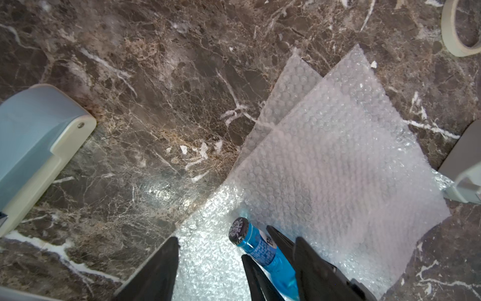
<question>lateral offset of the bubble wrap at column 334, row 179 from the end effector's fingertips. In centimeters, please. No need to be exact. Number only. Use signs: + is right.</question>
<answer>14</answer>
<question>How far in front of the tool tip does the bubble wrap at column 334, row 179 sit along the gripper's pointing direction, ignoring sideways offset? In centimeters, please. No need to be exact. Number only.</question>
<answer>13</answer>
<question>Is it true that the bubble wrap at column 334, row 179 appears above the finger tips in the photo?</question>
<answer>yes</answer>
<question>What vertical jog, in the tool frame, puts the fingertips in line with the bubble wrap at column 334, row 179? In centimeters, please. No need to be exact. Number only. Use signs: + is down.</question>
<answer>5</answer>
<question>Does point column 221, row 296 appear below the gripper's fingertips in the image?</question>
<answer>yes</answer>
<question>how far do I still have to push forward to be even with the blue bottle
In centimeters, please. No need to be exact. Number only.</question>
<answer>6</answer>
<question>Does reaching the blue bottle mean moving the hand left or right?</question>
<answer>right</answer>
